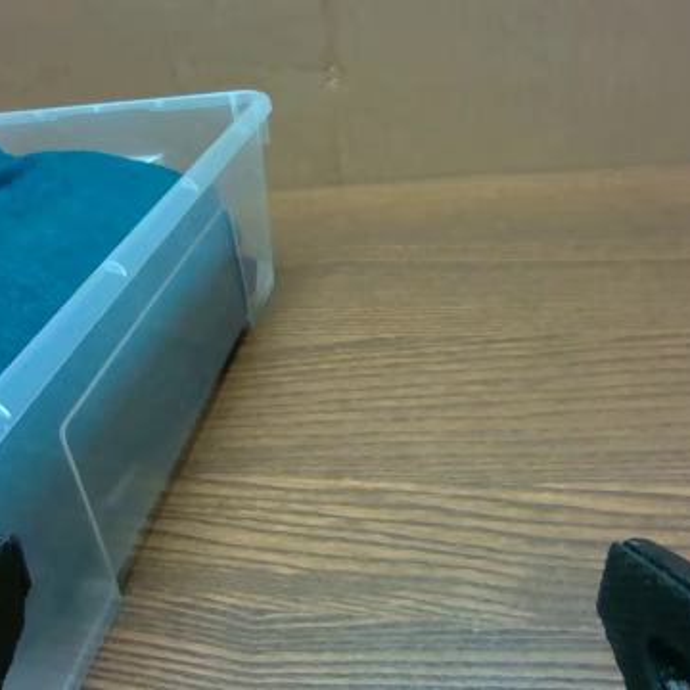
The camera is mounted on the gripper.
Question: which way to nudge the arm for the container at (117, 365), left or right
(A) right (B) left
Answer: (B) left

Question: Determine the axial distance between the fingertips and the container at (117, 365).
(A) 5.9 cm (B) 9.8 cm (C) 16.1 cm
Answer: (C) 16.1 cm

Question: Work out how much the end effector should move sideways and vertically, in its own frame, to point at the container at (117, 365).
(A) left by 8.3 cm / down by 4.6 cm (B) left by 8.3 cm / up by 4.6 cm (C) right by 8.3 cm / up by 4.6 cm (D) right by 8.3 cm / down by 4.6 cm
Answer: (A) left by 8.3 cm / down by 4.6 cm

